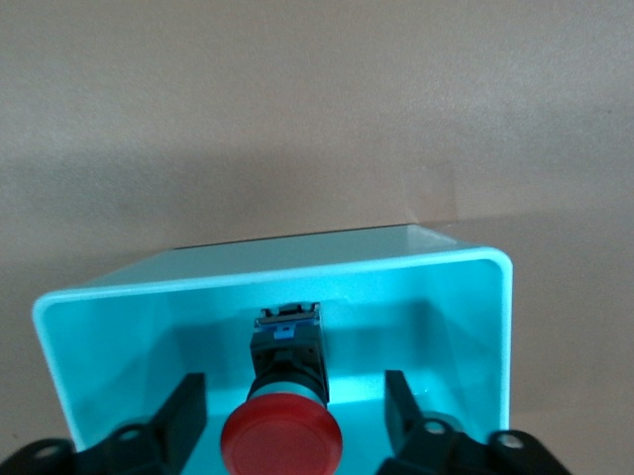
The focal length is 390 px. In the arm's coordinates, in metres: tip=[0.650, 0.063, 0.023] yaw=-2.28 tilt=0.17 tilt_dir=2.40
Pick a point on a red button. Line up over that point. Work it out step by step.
Red button: pixel (281, 446)
Spot straight below the gripper: (300, 347)
Error right in the picture: about 0.000 m
Error up in the picture: about 0.014 m, ignoring height (the point only appears below the landing spot because of the viewpoint)
Picture right, in the arm's axes = (cos(yaw), sin(yaw)) = (cos(-2.28), sin(-2.28)) = (-0.651, -0.759)
Picture up, in the arm's axes = (-sin(yaw), cos(yaw)) = (0.759, -0.651)
Move = error right * picture right + error up * picture up = 0.000 * (-0.651, -0.759) + 0.014 * (0.759, -0.651) = (0.011, -0.009) m
Target = tip + move = (0.650, 0.063) + (0.011, -0.009) = (0.661, 0.054) m
Distance to move = sqrt(0.011^2 + (-0.009)^2) = 0.014 m
Lined up before the move (within 0.02 m)? 0.014 < 0.02, so yes
